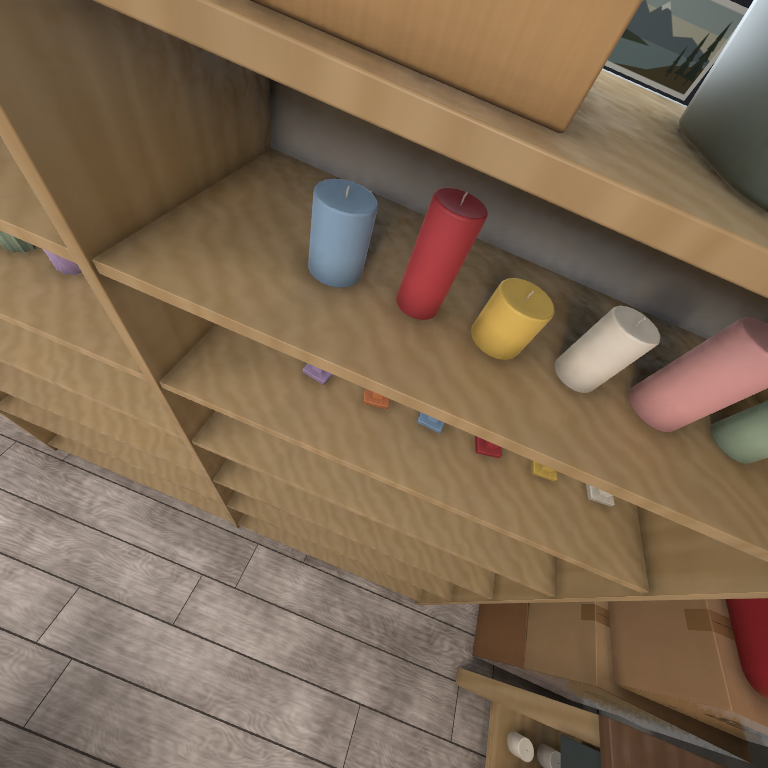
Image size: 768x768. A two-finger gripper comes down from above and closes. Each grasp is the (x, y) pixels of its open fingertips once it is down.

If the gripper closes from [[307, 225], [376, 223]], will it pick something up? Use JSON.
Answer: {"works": true}

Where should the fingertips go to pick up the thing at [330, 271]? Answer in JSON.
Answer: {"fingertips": [[303, 212], [380, 231]]}

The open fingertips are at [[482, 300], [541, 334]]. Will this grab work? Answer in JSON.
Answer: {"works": true}

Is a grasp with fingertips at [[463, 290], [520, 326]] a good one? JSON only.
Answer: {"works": false, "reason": "finger_hits_object"}

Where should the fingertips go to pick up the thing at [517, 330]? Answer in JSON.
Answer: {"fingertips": [[482, 296], [543, 338]]}

